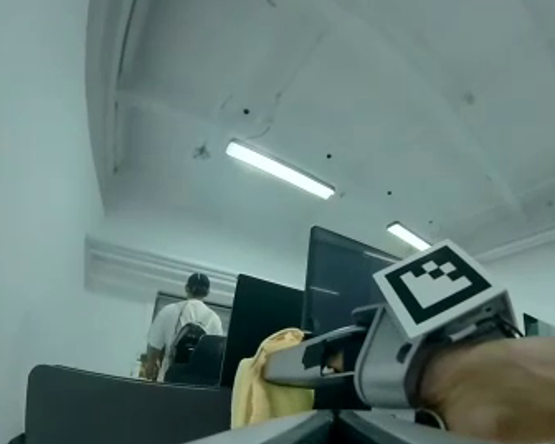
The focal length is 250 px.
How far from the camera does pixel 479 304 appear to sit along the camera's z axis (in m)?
0.103

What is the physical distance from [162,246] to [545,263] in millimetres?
5497

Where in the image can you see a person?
(187, 317)

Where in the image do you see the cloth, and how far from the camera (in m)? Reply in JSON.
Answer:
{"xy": [248, 398], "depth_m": 0.179}

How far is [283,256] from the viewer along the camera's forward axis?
3886 millimetres

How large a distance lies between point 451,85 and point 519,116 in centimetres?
92.1

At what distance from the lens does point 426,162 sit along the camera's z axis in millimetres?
2828

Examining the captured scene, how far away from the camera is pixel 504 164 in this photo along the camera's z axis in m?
2.447

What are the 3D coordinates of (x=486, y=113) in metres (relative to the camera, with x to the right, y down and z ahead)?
(2.101, -1.303, 2.086)

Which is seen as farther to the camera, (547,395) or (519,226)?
(519,226)

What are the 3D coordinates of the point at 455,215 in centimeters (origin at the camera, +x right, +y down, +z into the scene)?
(279.0, -23.1, 341.4)

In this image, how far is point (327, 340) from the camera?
162 millimetres

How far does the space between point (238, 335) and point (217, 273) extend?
106.53 inches

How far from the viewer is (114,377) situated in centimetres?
26.3

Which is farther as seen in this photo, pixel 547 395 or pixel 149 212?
pixel 149 212

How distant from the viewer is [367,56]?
2.078 metres

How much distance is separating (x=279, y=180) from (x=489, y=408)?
11.497ft

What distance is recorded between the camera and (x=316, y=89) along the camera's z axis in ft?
8.075
